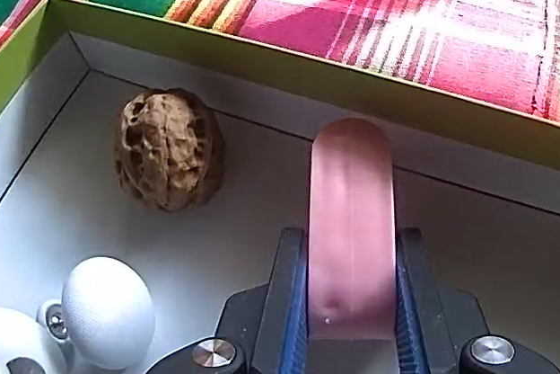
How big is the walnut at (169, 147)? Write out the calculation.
Actual size ≈ 2.9 cm
Edges: (169, 90), (169, 211)
Size in the image = 211 - 90 = 121 px
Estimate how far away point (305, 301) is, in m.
0.102
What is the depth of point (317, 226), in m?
0.112
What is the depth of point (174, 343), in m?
0.120
